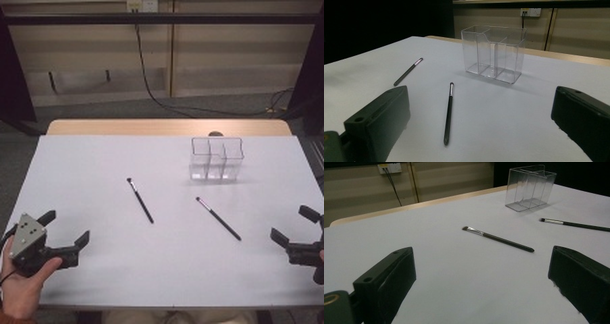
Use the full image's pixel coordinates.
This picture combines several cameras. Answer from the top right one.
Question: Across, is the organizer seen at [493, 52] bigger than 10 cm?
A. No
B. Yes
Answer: B.

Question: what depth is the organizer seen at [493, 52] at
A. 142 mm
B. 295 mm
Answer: B.

